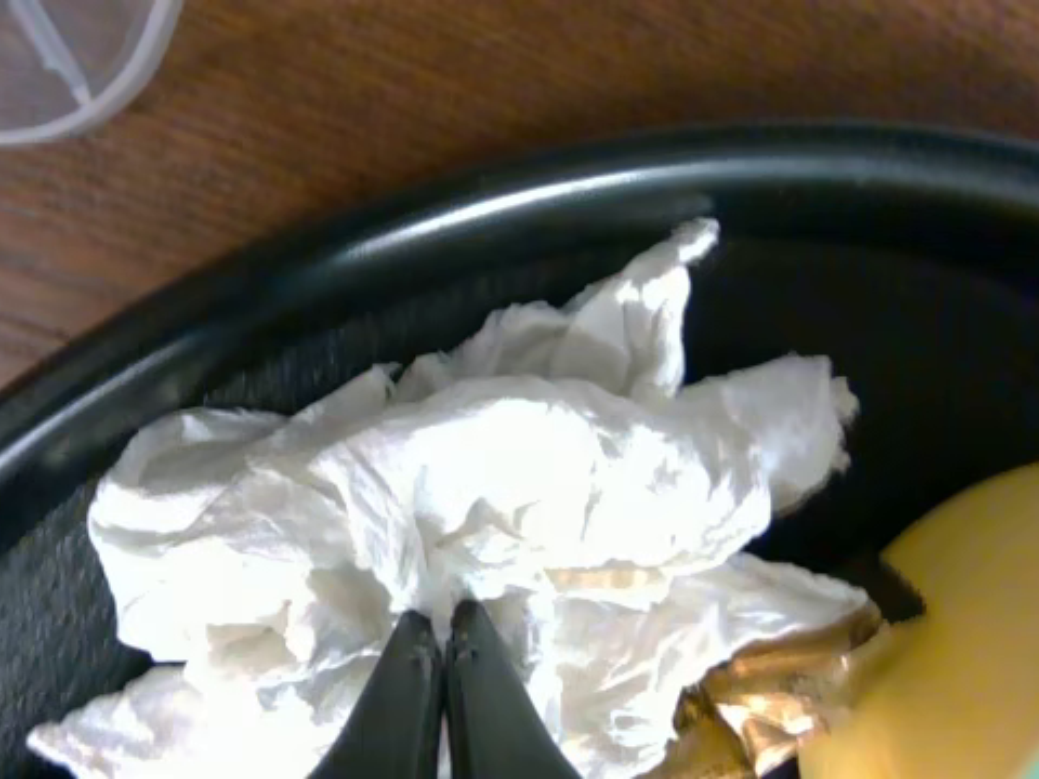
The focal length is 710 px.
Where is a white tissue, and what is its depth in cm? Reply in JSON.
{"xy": [516, 479], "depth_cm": 9.6}
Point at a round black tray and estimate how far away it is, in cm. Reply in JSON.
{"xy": [934, 252], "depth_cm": 11.5}
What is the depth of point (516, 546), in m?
0.10
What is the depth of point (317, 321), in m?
0.10
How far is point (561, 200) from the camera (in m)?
0.09
